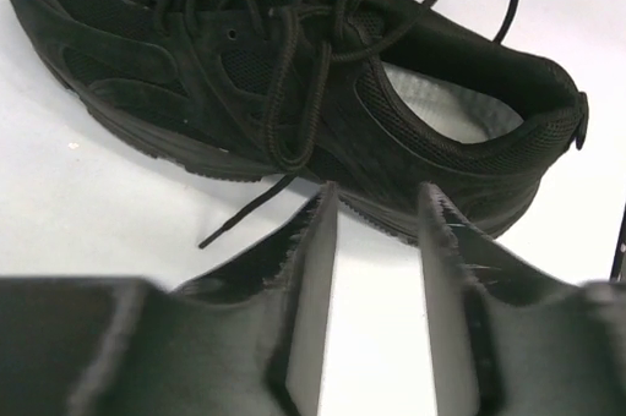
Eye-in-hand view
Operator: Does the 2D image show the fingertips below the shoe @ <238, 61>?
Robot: yes
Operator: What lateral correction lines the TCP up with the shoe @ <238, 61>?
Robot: left by 5.7 centimeters
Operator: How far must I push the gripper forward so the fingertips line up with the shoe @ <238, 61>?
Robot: about 6.8 centimeters
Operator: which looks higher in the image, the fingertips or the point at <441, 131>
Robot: the point at <441, 131>
